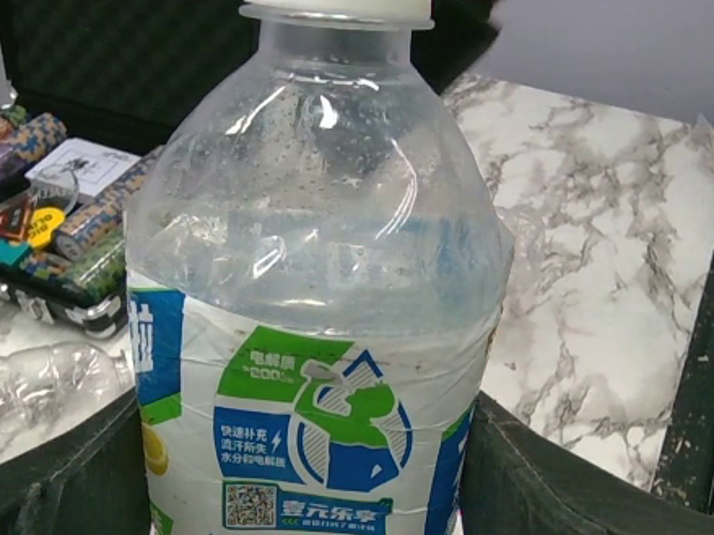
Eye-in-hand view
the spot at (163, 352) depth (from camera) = 4 inches
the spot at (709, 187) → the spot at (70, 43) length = 25 inches
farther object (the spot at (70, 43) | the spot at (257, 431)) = The spot at (70, 43)
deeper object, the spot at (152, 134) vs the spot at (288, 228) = The spot at (152, 134)
